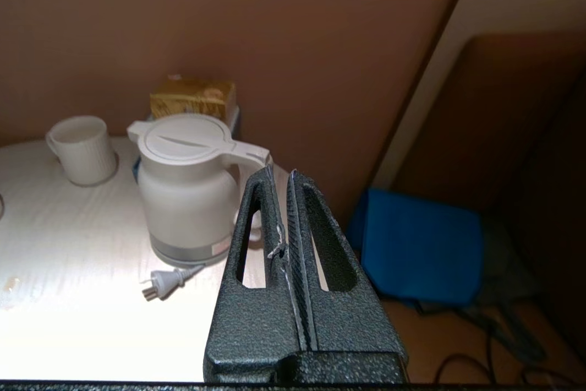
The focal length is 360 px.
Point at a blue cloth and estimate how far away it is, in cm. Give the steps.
Location: (415, 235)
Edge pixels: (404, 299), (426, 200)
Apparent size = √((426 - 404)² + (299 - 200)²) = 101 px
Real size ≈ 23.9 cm
Distance from the camera = focal length × real size / apparent size = 360 × 23.9 / 101 = 85.2 cm
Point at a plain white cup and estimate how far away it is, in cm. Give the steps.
Location: (87, 147)
Edge pixels: (71, 117), (92, 185)
Apparent size = √((92 - 71)² + (185 - 117)²) = 71 px
Real size ≈ 12.9 cm
Distance from the camera = focal length × real size / apparent size = 360 × 12.9 / 71 = 65.4 cm
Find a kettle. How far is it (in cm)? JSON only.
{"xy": [190, 150], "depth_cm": 42.2}
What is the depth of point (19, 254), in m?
0.535
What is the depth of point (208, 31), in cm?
64.3
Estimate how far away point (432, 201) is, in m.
0.866
